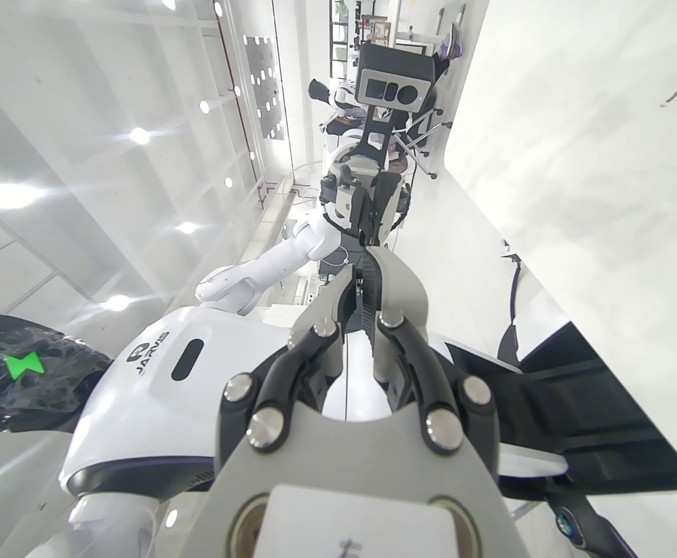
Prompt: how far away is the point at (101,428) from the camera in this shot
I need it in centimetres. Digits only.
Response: 32.3

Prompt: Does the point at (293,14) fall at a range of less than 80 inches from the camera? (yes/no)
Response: no

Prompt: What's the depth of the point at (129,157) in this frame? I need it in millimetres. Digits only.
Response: 3965

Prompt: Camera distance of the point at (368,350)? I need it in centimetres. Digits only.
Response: 42.4

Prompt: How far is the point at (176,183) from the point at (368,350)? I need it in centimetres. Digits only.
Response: 582.6

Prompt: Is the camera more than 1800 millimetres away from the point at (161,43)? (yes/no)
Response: yes

